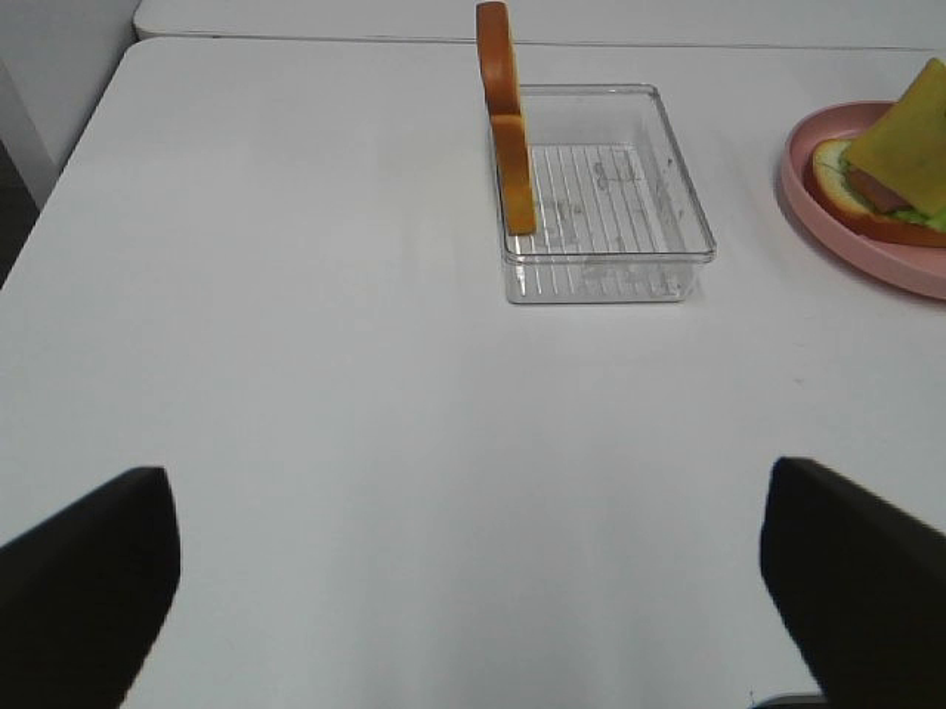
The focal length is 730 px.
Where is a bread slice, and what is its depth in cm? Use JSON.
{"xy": [829, 188], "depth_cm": 53.5}
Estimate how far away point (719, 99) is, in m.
0.648
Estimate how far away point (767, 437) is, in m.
0.422
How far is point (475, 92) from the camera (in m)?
0.643
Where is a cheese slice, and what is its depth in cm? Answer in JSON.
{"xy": [902, 151], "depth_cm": 51.5}
